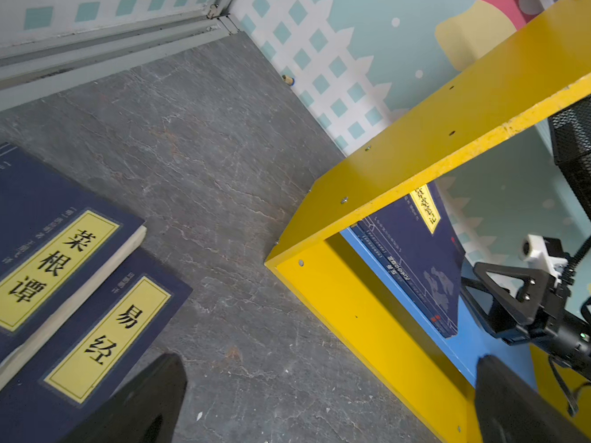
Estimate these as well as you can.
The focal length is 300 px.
[request] If only the right half of the picture were blacked out, would the navy book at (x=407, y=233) be mostly blacked out too?
[A] yes
[B] no
[reply] A
[request] Turning the image 90 degrees clockwise, in which half would the navy book land, top or bottom?
[A] top
[B] bottom
[reply] B
